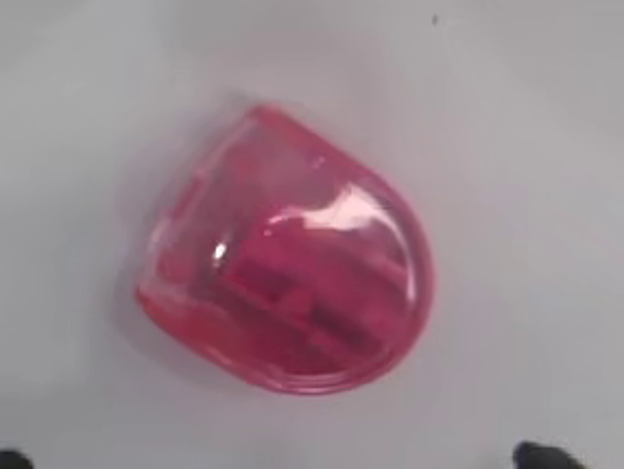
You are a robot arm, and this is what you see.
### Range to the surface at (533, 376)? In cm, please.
18.1 cm.

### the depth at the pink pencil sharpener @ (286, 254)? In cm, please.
I'd say 15.3 cm.

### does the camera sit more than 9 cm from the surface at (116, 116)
Yes

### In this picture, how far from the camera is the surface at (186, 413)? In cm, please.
It's roughly 17.3 cm from the lens.

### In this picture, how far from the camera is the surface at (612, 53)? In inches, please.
6.8 in or so.

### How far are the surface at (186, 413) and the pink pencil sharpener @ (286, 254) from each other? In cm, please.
Around 3.7 cm.

